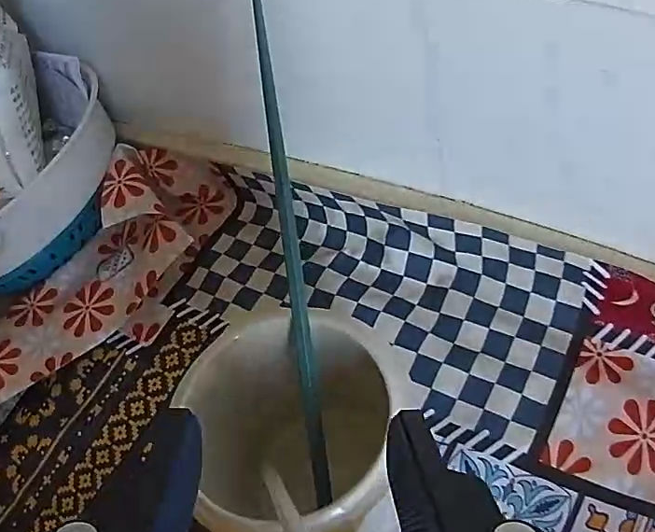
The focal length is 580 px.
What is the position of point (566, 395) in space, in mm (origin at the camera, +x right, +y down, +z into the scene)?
(120, 63, 265)

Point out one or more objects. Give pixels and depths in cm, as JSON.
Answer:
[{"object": "cup", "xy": [250, 407], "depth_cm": 23.0}, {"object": "green chopstick", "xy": [287, 230], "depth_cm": 20.5}]

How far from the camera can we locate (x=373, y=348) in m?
0.20

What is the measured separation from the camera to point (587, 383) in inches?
10.44

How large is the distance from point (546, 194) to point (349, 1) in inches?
5.01

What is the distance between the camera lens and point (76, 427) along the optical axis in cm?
31.6

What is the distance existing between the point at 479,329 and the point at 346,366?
0.368 ft

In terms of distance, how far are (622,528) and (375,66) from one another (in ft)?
0.80

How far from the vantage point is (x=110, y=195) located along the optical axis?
34.3 centimetres

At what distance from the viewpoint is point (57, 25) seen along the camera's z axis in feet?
1.18

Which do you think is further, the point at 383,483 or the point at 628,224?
the point at 628,224

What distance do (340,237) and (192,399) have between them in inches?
6.70

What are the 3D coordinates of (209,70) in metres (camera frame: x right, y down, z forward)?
(-0.069, -0.116, 0.323)

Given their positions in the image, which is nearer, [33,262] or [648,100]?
[648,100]

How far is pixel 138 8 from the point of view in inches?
12.08

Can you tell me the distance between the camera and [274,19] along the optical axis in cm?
26.5

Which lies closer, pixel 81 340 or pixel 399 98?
pixel 399 98

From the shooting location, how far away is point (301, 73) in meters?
0.29
